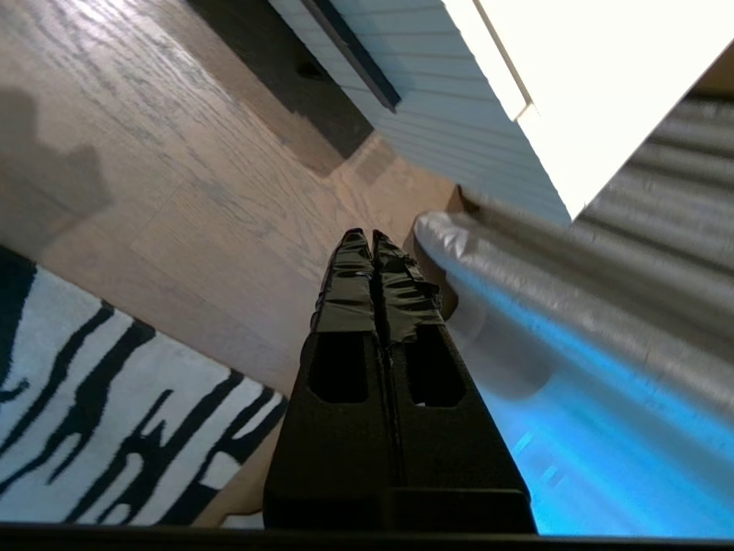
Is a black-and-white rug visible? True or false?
True
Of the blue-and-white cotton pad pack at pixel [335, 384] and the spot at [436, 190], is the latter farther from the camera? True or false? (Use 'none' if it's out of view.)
none
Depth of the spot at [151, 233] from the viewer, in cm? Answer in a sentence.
It's 68.4 cm away.
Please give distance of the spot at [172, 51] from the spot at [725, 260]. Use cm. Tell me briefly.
72.2 cm or so.
